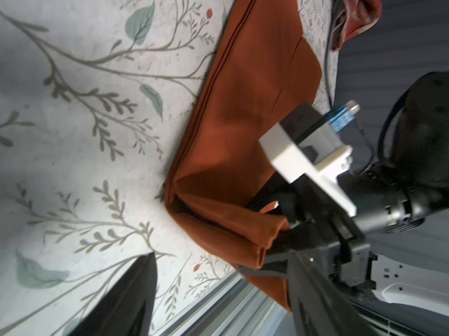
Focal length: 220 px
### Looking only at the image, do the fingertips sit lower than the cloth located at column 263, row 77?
yes

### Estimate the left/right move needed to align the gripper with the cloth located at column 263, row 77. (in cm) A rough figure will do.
5 cm to the right

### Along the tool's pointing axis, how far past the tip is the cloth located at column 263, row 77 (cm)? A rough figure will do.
20 cm

